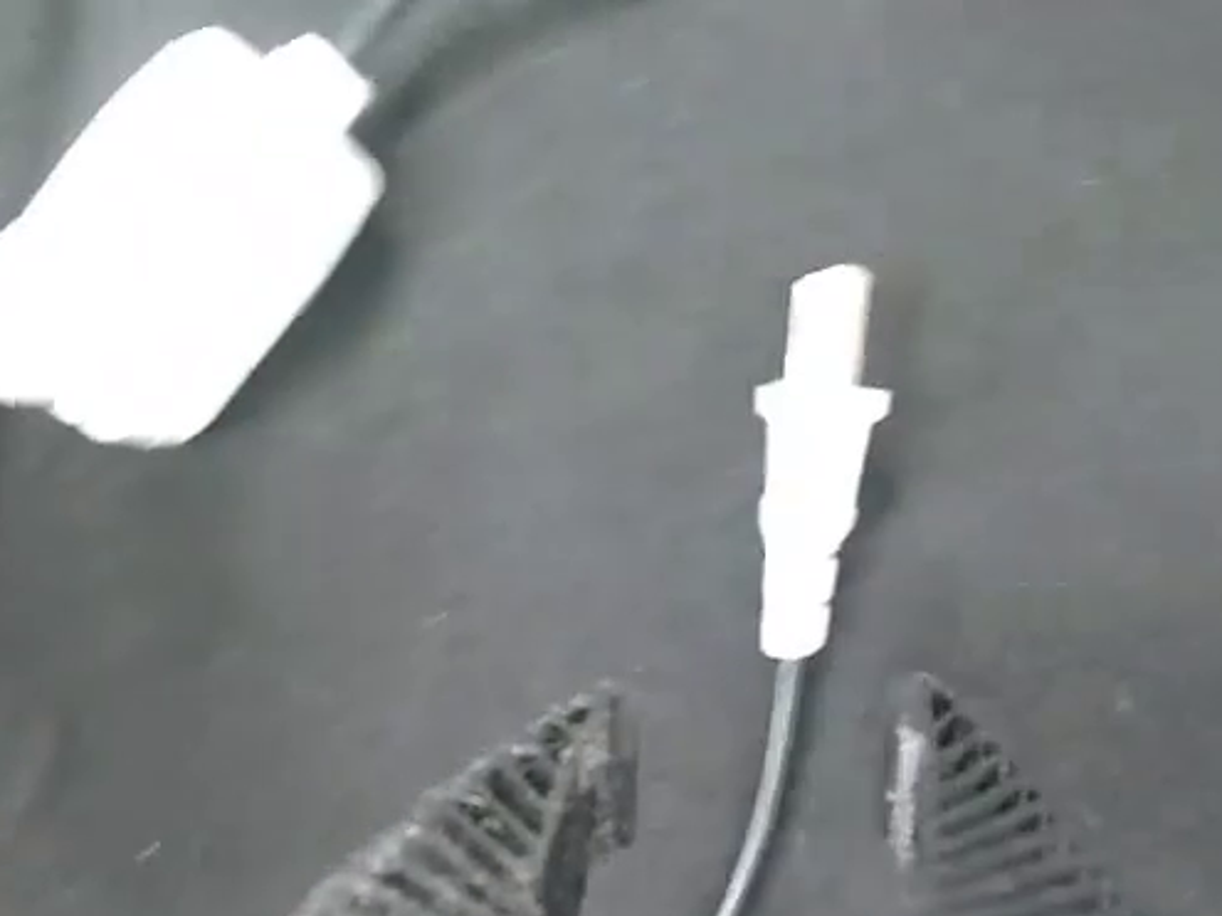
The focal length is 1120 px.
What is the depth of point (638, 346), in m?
0.165
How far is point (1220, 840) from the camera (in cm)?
16.9
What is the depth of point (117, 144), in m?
0.145
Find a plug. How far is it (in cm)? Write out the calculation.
Pixel: (815, 408)
Opposite edges: (823, 270), (823, 645)
Size in pixels = 645 - 270 = 375 px
Actual size ~ 5.5 cm
Depth = focal length * actual size / size in pixels = 1120 * 5.5 / 375 = 16.4 cm
